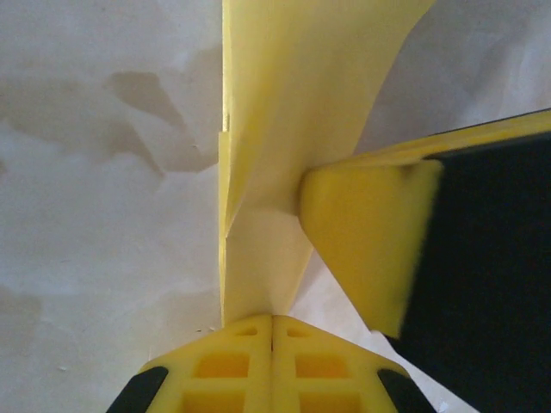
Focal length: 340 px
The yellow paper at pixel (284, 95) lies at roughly 7.8 centimeters from the camera.
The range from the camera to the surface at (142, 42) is 6.4 centimeters.
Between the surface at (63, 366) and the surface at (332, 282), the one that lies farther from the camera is the surface at (332, 282).
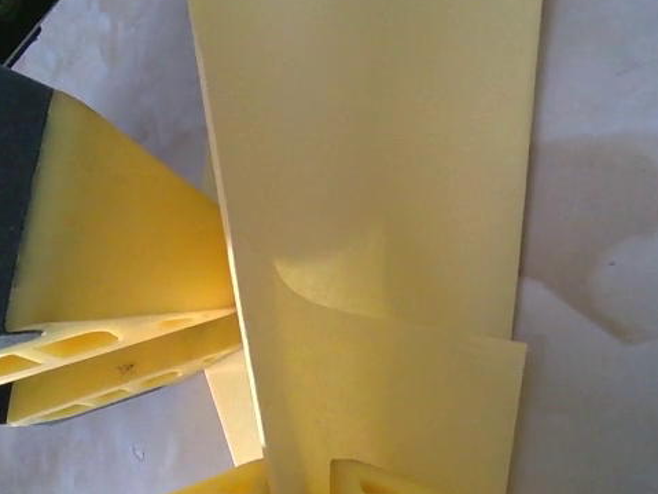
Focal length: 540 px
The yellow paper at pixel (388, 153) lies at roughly 11.3 centimeters from the camera.
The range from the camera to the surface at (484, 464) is 8.6 centimeters.
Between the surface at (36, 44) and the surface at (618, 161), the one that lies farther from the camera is the surface at (36, 44).
